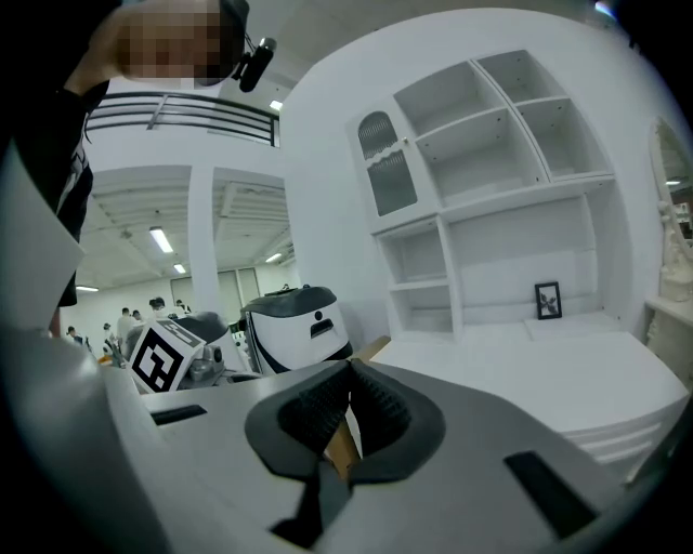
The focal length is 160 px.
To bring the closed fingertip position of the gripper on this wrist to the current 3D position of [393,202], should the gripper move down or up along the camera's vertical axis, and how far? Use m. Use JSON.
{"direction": "up", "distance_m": 0.384}

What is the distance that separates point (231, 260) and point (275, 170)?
3.852 meters

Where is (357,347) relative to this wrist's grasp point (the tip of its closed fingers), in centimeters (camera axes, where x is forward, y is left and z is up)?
(120.4, -7.6, -51.1)

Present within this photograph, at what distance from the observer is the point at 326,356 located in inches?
36.51

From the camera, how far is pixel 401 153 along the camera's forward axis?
57.8cm

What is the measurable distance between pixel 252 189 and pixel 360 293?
2.318 metres

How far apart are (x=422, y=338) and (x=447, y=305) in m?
0.247

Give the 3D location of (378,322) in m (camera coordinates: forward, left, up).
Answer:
(1.143, -0.207, -0.304)

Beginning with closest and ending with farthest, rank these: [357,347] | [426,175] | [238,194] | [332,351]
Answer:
1. [426,175]
2. [332,351]
3. [357,347]
4. [238,194]

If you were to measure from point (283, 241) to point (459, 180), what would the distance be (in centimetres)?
424.3

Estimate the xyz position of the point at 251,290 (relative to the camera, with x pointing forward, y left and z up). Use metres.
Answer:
(4.669, 3.062, -0.309)

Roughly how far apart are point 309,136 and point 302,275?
1513mm

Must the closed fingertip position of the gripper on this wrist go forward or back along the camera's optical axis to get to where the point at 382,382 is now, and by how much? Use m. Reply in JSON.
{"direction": "back", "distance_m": 0.027}

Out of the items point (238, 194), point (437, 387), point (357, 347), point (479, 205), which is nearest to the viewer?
point (437, 387)

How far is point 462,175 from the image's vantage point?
634 millimetres

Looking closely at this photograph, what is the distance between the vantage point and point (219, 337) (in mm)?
585

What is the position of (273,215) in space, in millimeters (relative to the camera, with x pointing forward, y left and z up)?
(3094, 1586, 1352)

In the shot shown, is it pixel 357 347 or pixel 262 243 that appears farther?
pixel 262 243

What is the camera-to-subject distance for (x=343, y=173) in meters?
1.151

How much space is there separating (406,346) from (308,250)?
4.203ft

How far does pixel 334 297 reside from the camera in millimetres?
1108

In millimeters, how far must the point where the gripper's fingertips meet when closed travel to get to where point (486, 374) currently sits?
528

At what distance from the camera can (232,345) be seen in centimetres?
65.8

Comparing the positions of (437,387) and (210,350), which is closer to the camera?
(437,387)

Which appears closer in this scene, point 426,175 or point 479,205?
point 479,205

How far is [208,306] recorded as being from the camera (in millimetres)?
1080

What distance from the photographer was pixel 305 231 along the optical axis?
5.165 ft
